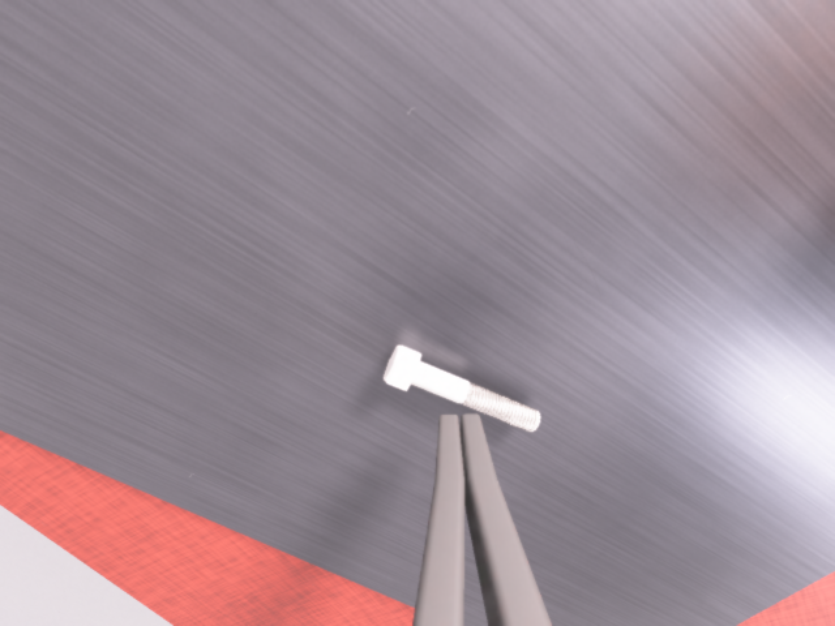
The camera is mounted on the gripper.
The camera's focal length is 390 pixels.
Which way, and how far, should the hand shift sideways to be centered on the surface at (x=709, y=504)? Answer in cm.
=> Right by 10.7 centimeters
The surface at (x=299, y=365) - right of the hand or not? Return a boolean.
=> False
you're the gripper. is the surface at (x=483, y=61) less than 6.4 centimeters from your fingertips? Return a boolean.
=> False
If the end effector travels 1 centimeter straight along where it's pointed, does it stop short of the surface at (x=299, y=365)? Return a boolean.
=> True
